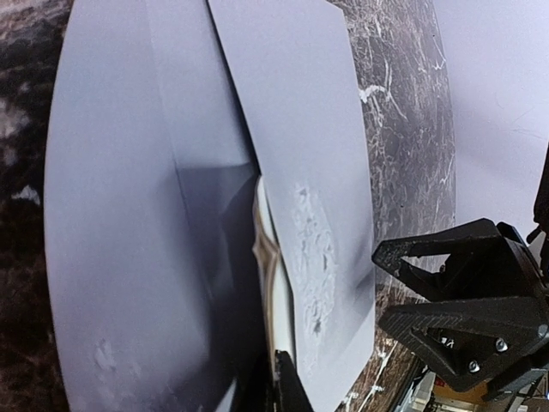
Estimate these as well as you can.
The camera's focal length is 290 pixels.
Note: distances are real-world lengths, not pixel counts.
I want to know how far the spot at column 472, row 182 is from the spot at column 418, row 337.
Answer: About 54.5 cm.
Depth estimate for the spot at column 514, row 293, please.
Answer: About 11.3 cm.
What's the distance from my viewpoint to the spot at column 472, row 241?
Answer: About 13.9 cm.
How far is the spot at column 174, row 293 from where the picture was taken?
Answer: About 7.0 cm.
